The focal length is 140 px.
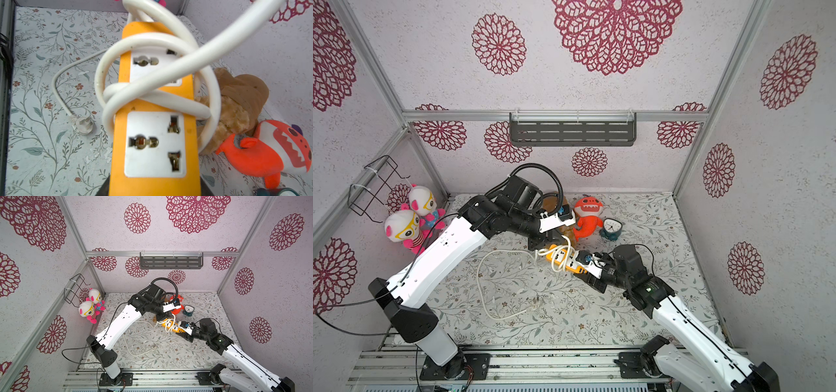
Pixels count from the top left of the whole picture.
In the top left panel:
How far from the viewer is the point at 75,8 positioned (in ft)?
1.987

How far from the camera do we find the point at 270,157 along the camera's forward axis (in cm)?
31.0

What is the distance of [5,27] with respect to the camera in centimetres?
40.2

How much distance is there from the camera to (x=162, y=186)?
0.070 m

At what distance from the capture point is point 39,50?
0.388 meters

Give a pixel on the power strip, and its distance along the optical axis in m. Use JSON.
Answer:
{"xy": [151, 192], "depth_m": 0.069}

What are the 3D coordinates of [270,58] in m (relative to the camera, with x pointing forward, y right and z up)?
(0.508, 0.406, 0.130)

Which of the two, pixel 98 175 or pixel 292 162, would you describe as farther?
pixel 292 162

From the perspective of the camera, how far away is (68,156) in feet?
0.869

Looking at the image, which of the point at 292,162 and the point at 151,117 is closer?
the point at 151,117

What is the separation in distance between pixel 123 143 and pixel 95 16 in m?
0.616

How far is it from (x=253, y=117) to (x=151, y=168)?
34.7 centimetres

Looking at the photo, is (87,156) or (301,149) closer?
(87,156)

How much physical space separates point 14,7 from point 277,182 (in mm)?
904

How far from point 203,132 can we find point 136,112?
47 millimetres

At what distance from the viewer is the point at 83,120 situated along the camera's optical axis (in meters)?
0.282

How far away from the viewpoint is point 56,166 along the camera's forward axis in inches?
9.87

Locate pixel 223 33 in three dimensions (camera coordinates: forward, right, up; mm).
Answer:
(56, 26, 23)
